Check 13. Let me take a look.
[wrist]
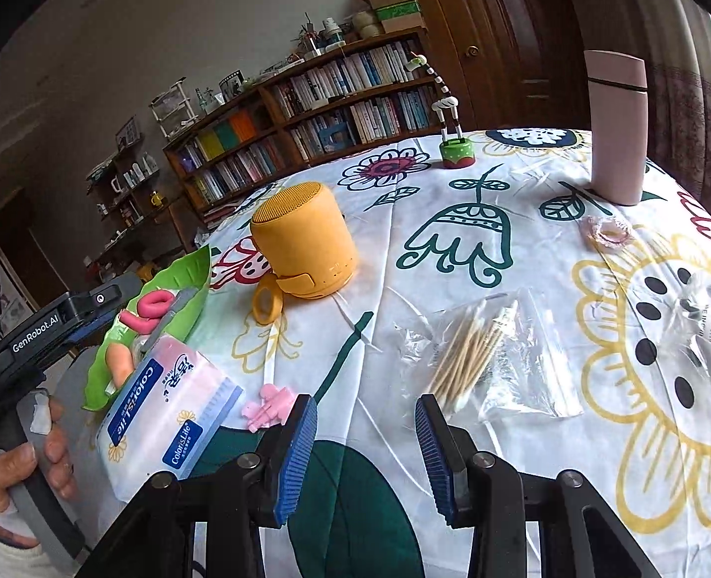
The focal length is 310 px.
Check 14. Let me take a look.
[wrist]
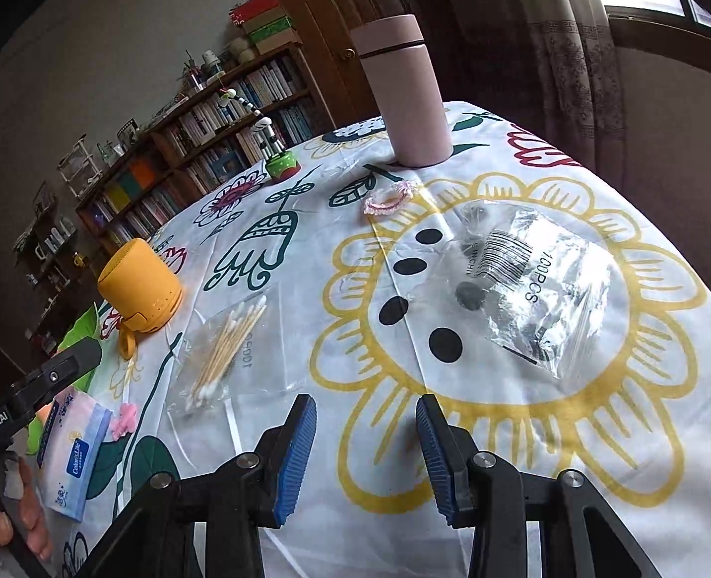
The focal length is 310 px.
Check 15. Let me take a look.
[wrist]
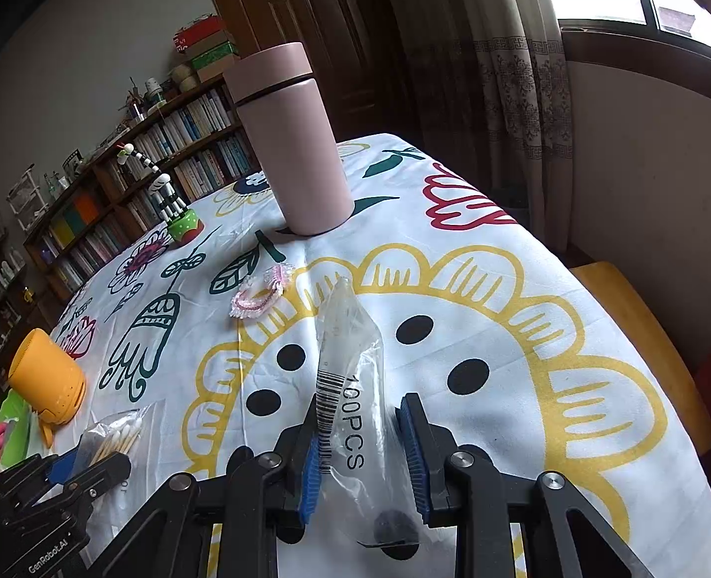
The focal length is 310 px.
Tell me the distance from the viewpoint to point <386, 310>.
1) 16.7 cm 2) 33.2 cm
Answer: 1
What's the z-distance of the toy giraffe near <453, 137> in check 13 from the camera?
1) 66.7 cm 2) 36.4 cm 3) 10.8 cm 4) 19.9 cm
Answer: 2
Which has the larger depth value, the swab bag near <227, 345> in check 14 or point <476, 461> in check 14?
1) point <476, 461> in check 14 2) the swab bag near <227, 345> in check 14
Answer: 2
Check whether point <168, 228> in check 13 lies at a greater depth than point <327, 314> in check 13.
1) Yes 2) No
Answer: 1
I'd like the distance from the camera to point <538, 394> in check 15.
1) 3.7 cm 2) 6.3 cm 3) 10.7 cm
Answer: 3
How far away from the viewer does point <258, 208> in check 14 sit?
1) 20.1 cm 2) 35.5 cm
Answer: 2
